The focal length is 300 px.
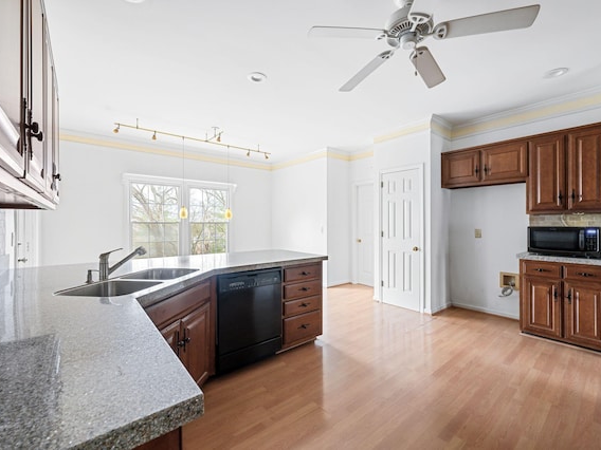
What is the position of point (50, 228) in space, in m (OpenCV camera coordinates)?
(-3.55, 0.05, 4.34)

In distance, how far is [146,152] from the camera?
520cm

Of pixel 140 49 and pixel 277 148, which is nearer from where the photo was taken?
pixel 140 49

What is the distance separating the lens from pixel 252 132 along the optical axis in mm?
4667

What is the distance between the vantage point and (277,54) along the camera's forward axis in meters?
2.54

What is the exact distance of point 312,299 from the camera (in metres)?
3.02

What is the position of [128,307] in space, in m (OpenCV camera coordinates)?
(-0.72, 0.35, 1.28)

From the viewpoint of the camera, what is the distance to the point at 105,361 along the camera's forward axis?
0.76 meters

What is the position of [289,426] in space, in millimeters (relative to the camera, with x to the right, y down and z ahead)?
(-66, 1220, 1823)

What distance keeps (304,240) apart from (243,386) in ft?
13.0

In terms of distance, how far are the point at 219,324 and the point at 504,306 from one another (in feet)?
11.8

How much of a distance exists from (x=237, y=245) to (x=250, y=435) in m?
4.71

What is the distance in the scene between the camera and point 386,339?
314 cm

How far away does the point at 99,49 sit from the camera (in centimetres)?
248

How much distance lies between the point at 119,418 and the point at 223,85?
3.15 m

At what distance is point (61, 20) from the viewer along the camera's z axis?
6.98 ft

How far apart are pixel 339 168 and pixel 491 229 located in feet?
9.27

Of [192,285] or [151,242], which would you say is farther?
[151,242]

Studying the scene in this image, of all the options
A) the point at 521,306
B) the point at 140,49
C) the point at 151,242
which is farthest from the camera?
the point at 151,242

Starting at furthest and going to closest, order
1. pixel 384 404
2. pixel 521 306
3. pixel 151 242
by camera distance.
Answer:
1. pixel 151 242
2. pixel 521 306
3. pixel 384 404

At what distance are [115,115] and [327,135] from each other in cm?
299

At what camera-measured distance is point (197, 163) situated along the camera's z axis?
5764 millimetres

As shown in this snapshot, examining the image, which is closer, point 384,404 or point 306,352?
point 384,404
